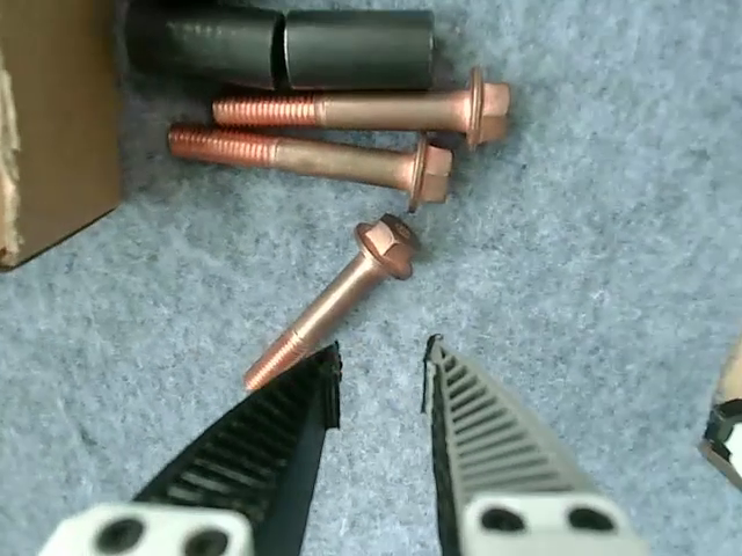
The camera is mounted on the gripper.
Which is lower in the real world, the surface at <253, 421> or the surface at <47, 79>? The surface at <47, 79> is lower.
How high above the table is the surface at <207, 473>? Its height is 3.1 in.
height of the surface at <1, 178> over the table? Its height is 2.0 in.
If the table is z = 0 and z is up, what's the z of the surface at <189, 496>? Its height is 3.4 in.
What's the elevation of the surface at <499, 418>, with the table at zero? It's 2.3 in up.
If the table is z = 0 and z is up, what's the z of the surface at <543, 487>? Its height is 3.0 in.
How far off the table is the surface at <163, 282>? Its height is 0.0 in.
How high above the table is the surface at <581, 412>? Its height is 0.0 in.
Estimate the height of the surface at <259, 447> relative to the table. It's 2.8 in up.
